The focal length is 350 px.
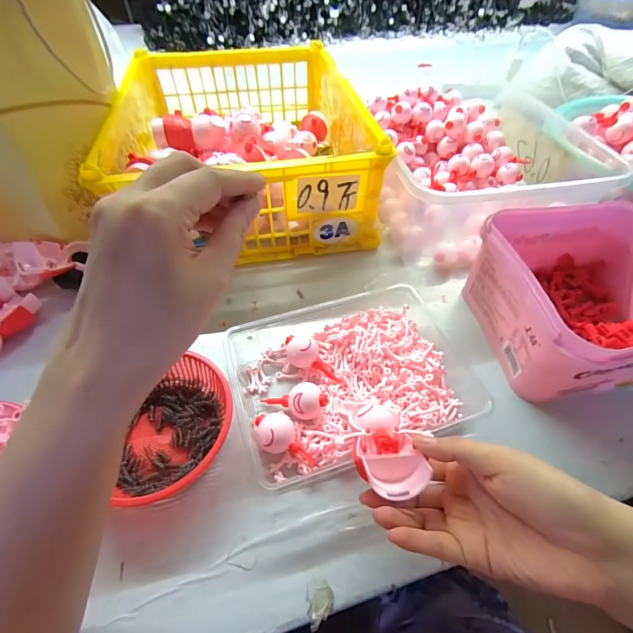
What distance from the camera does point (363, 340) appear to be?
379 millimetres

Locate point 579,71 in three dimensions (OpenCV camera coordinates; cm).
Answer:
(53.8, -50.2, 70.9)

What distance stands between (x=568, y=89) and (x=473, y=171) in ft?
1.267

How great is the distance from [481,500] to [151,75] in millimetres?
824

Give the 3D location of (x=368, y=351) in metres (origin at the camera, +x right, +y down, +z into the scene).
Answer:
(0.056, 0.037, 0.370)

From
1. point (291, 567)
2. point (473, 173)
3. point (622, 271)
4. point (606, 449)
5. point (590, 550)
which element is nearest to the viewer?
point (590, 550)

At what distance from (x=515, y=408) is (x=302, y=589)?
0.266m

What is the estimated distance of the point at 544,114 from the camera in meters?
0.532

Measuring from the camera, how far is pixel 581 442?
34.0 cm

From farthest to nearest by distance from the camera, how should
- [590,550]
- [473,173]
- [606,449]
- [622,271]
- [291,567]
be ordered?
[473,173] → [622,271] → [606,449] → [291,567] → [590,550]

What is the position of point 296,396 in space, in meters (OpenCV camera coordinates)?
(-0.019, 0.075, 0.325)

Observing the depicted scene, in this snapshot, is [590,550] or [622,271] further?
[622,271]

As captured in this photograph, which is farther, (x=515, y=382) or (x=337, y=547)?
(x=515, y=382)

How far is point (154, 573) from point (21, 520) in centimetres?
14.9

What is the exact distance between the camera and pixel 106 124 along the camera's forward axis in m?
0.449

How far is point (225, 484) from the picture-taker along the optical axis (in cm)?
31.1

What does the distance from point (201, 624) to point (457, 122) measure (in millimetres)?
717

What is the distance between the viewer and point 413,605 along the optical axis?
1.473 ft

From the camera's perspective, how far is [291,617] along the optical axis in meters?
0.254

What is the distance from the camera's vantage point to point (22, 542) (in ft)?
0.554

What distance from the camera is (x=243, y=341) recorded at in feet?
1.333

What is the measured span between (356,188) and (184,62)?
1.596 feet
